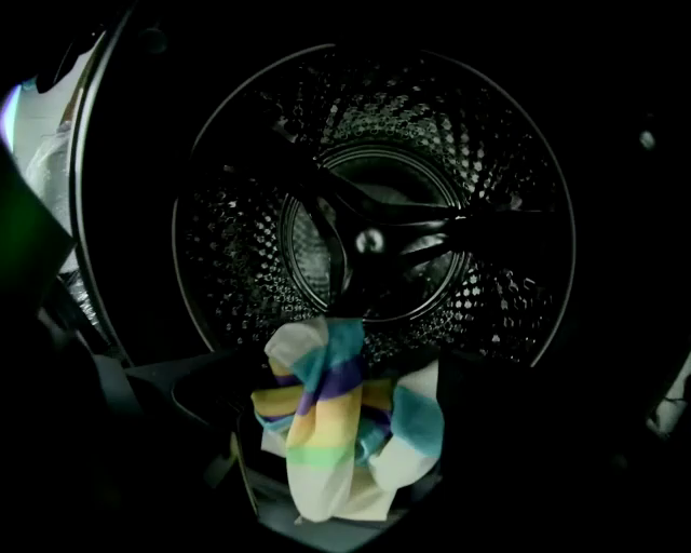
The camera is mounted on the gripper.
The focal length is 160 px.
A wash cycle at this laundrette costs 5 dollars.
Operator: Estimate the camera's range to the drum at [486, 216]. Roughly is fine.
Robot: about 25 centimeters
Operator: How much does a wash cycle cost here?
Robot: 5 dollars
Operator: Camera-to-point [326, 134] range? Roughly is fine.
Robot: about 29 centimeters
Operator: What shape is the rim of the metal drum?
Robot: Round, like a circle
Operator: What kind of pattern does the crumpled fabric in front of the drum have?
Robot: It has broad stripes in several colours.
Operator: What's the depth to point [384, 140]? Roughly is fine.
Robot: about 32 centimeters
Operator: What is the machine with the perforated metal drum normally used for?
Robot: It is normally used for washing clothes and other laundry.
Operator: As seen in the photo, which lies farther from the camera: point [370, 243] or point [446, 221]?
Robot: point [370, 243]
